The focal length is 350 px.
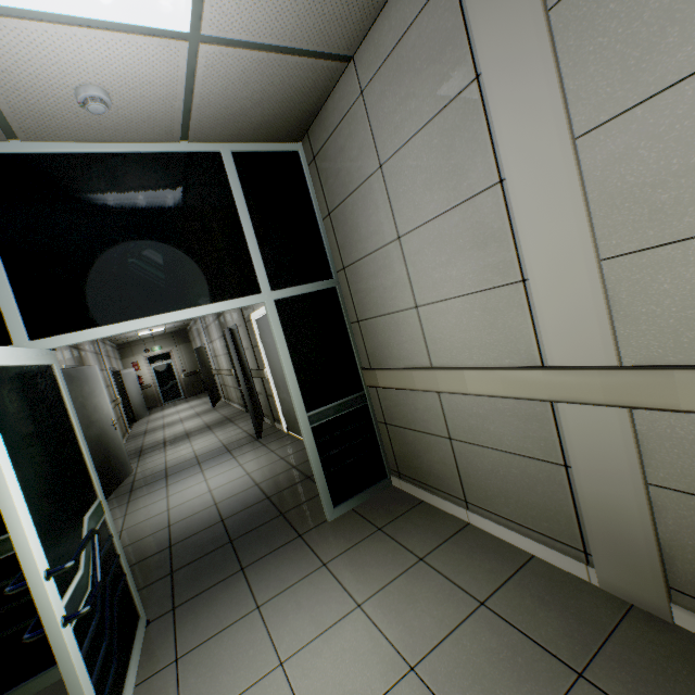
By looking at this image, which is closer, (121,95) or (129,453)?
(121,95)

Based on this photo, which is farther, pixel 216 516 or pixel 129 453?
pixel 129 453

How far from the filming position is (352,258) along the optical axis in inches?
116

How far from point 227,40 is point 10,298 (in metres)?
1.99

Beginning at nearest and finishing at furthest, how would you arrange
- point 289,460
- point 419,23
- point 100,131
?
point 419,23 → point 100,131 → point 289,460

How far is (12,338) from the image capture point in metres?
2.13

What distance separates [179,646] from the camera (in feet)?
7.02

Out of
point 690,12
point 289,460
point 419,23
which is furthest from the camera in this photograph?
point 289,460

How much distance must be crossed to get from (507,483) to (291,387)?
5.73 ft

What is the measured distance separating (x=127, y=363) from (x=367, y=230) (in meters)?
16.9

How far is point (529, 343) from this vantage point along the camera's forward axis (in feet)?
5.81

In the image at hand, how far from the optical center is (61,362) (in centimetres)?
591

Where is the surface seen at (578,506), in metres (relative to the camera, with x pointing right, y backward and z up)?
(1.19, -1.79, -0.82)

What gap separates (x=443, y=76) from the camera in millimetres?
1771

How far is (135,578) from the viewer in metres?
3.00

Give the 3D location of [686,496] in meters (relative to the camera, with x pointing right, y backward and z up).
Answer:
(1.35, -1.38, -0.59)

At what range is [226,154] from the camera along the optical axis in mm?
2807

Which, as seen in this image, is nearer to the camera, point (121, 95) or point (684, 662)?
point (684, 662)

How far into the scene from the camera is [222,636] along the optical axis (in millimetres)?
2127

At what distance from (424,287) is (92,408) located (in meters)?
5.74

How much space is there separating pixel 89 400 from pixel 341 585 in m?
5.22

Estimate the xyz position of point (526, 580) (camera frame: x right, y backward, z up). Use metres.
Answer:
(1.00, -1.94, -1.30)

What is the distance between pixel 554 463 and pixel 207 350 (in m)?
12.3
